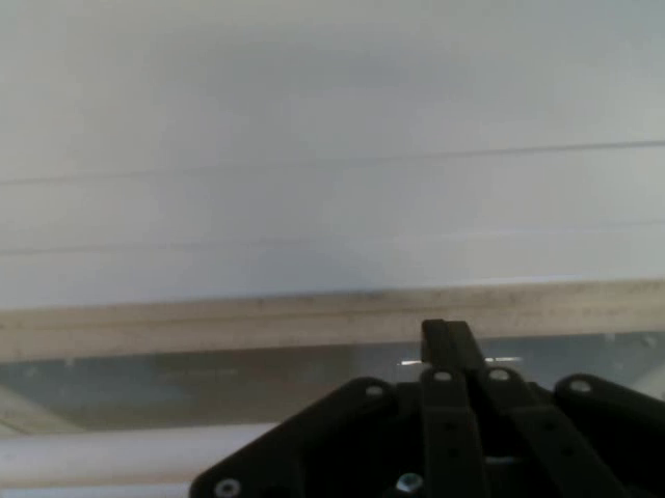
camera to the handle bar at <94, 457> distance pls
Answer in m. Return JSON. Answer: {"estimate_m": 0.207}
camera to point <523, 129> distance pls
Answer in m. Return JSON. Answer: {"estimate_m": 0.236}
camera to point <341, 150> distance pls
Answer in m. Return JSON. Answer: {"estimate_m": 0.235}
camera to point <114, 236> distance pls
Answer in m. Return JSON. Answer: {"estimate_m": 0.222}
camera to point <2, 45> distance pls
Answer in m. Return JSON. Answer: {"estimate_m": 0.260}
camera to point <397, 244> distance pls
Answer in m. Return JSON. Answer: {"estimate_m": 0.217}
